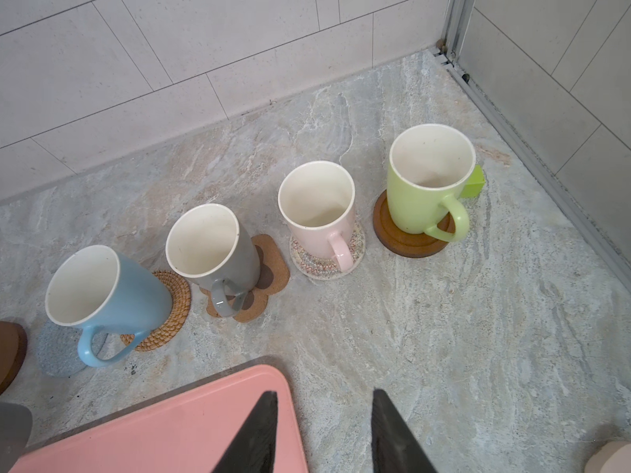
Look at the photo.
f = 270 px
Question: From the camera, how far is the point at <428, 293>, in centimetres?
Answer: 32.2

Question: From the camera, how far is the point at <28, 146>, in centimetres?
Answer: 47.8

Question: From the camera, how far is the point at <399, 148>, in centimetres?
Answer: 29.5

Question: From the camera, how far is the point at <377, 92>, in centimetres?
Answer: 49.3

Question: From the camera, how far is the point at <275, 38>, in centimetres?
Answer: 47.8

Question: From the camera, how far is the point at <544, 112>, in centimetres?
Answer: 40.2

